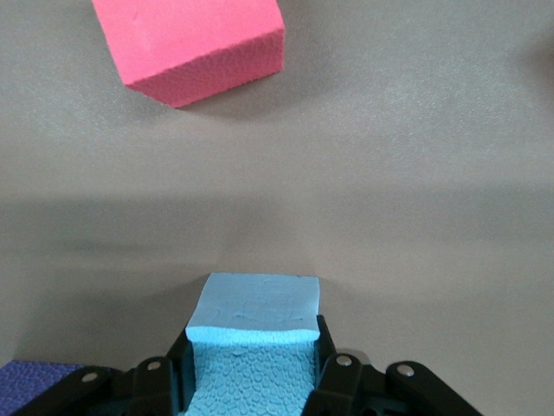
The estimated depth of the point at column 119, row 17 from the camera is 4.3 in.
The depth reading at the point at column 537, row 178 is 7.0 in.
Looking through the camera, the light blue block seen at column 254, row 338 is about 4.9 in away.
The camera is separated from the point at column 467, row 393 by 7.7 in.
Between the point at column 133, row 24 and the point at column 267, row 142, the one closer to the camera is the point at column 133, row 24.
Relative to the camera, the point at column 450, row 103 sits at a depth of 6.7 in.
